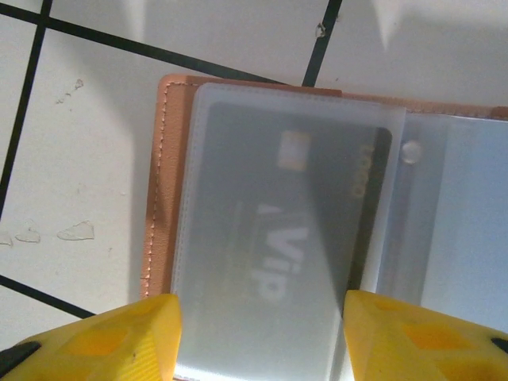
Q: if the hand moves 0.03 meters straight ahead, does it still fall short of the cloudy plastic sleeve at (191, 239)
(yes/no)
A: no
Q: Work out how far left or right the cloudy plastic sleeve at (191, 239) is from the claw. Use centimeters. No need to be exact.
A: 2 left
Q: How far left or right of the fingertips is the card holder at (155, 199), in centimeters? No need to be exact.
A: 4 left
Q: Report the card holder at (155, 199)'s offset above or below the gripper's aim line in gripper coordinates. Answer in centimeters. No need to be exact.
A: 2 up
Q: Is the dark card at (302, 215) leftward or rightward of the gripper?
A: right
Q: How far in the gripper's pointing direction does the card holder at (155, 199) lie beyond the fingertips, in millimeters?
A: 28
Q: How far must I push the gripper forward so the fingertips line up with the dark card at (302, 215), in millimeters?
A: 15
